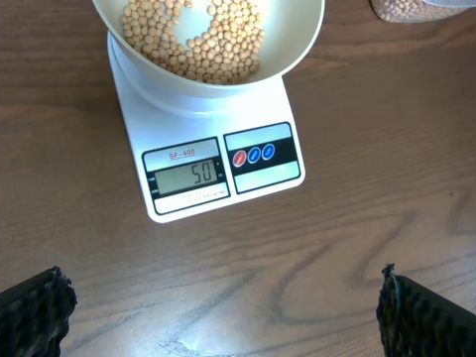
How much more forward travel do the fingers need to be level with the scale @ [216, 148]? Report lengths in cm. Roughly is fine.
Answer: roughly 20 cm
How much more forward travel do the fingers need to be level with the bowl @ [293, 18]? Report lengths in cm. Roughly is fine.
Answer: roughly 21 cm
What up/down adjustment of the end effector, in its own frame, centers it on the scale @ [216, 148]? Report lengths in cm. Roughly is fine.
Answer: down: 3 cm
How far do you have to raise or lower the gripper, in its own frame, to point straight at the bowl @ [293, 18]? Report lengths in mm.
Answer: up: 75 mm
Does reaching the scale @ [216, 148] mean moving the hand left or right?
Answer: left
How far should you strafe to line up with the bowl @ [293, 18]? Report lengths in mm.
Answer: right: 51 mm
